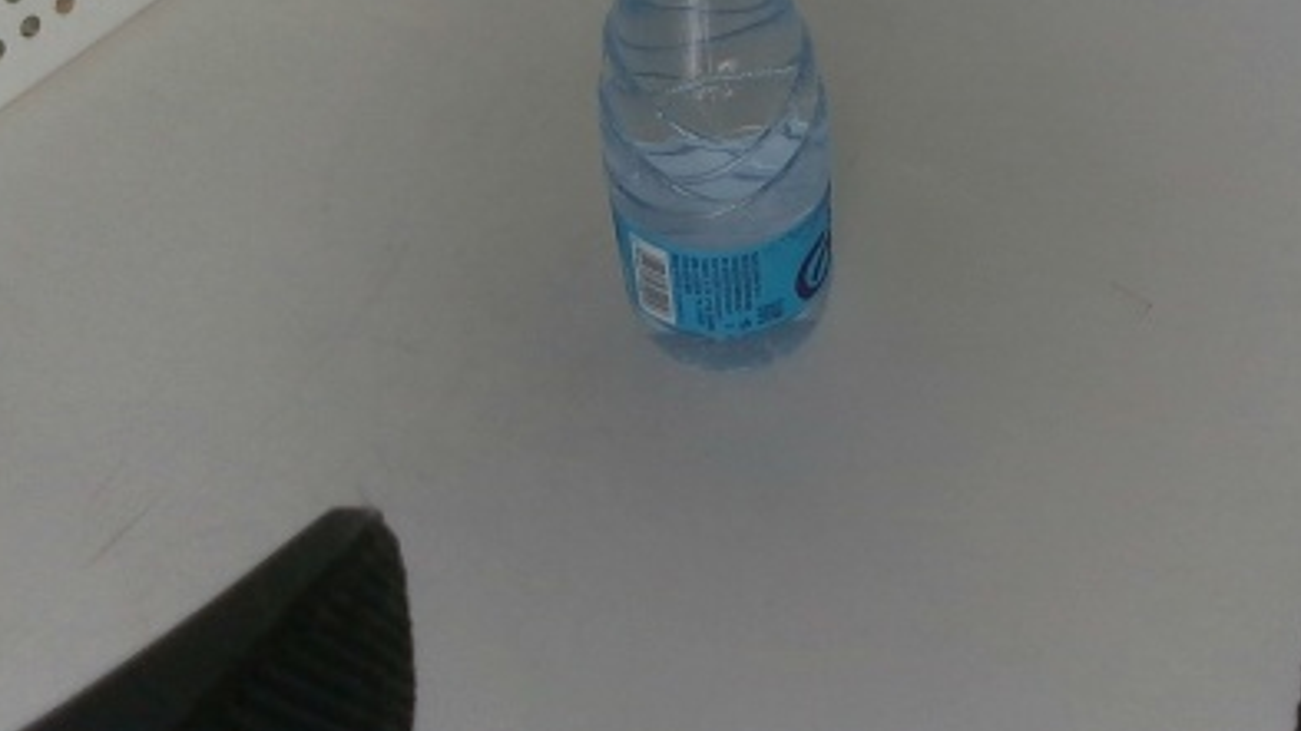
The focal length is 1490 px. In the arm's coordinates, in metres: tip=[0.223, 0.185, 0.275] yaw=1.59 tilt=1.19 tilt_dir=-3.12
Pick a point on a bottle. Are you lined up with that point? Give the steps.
Bottle: at (713, 114)
Going straight down, the gripper lands: below the image
Offset right in the image ~ -0.028 m
Offset up in the image ~ 0.232 m
Image right, in the arm's axes = (cos(yaw), sin(yaw)) = (cos(1.59), sin(1.59)) = (-0.019, 1.000)
Image up, in the arm's axes = (-sin(yaw), cos(yaw)) = (-1.000, -0.019)
Move = offset right * image right + offset up * image up = -0.028 * (-0.019, 1.000) + 0.232 * (-1.000, -0.019) = (-0.231, -0.032) m
New position = tip + move = (0.223, 0.185) + (-0.231, -0.032) = (-0.008, 0.153) m
Distance to move = sqrt((-0.231)**2 + (-0.032)**2) = 0.233 m
Lined up (within 0.02 m)? 0.233 >= 0.02, so no
